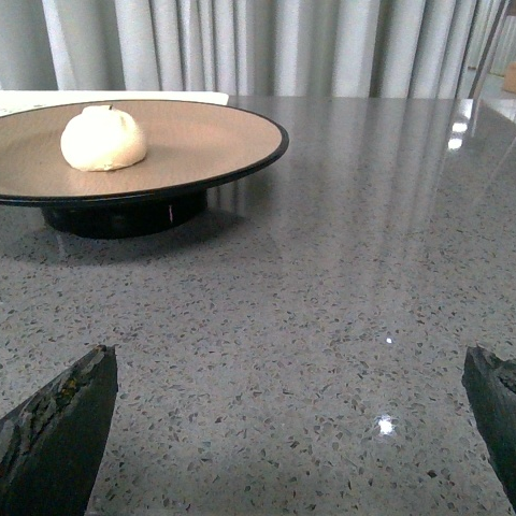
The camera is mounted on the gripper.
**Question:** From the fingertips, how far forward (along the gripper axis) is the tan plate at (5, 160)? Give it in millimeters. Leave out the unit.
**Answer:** 201

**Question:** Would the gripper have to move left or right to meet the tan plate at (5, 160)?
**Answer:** left

